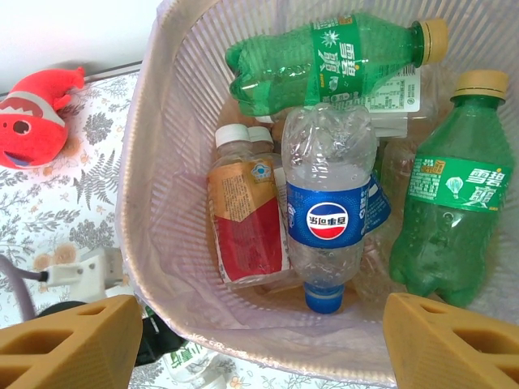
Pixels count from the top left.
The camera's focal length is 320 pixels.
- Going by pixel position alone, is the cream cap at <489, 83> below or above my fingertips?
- Above
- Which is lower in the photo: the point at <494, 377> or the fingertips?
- The point at <494, 377>
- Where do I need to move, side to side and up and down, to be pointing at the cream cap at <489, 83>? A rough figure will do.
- Right 15 centimeters; up 5 centimeters
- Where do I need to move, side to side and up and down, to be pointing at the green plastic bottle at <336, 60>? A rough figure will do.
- Right 5 centimeters; up 6 centimeters
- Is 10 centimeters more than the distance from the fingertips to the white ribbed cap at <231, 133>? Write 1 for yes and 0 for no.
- 0
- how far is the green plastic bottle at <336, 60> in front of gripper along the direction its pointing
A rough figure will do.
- 17 centimeters
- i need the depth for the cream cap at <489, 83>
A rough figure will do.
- 20 centimeters
